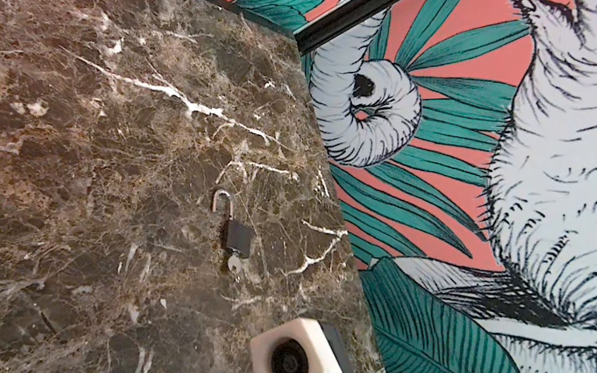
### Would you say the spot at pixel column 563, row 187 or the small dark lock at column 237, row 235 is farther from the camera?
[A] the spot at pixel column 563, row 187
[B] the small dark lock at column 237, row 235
[A]

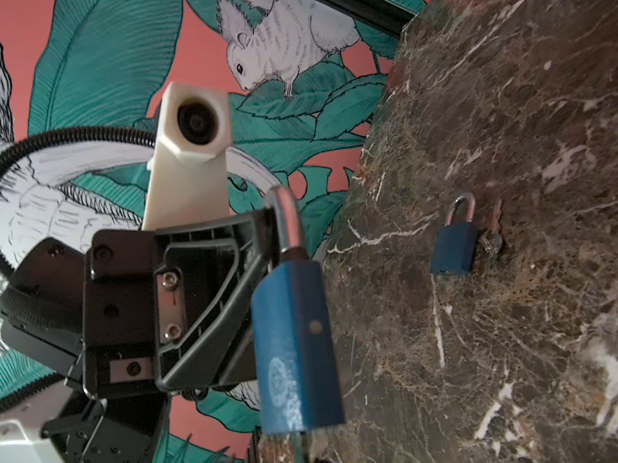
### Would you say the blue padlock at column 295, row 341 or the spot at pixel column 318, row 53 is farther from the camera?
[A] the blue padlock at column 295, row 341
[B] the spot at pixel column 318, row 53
[B]

